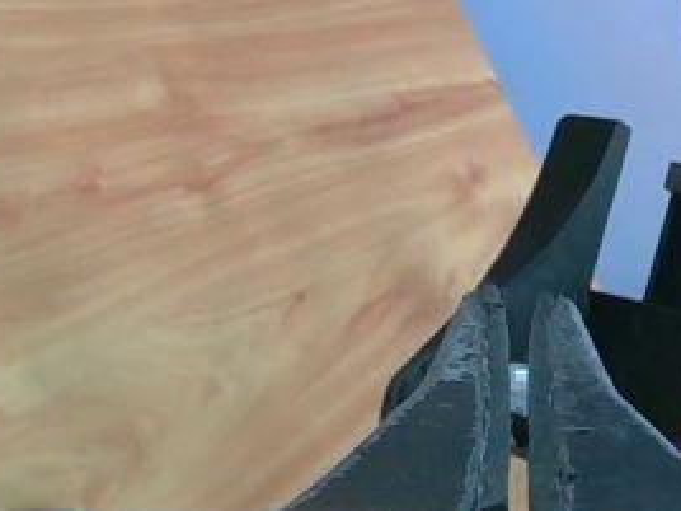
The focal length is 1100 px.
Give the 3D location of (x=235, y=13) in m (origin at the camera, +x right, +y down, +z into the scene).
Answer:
(-0.050, -0.121, 0.558)

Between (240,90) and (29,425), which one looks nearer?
(29,425)

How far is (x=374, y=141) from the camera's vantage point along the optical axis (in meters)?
0.619

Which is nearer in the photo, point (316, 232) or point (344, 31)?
point (316, 232)

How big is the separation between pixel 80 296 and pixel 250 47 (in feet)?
0.622

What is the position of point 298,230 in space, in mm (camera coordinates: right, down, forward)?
(-18, -13, 531)

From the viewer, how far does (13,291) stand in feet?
1.302

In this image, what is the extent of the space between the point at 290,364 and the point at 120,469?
106 millimetres

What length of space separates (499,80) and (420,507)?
2.489 ft

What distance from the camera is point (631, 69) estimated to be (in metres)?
0.766

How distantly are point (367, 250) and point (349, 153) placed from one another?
56mm

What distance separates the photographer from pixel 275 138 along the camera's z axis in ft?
1.792

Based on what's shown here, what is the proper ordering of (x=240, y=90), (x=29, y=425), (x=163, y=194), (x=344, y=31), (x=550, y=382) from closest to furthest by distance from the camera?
1. (x=550, y=382)
2. (x=29, y=425)
3. (x=163, y=194)
4. (x=240, y=90)
5. (x=344, y=31)

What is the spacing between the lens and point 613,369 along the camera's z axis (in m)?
0.306

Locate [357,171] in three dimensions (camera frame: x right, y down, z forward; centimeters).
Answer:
(1.1, -4.5, 59.0)

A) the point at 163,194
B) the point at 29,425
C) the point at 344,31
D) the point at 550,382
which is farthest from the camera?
the point at 344,31

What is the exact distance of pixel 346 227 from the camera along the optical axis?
0.565m

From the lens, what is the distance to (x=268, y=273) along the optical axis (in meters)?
0.503

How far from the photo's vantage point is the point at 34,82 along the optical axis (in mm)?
439

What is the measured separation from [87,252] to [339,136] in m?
0.197

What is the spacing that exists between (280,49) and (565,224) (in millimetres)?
307

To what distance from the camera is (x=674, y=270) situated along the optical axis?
318 mm
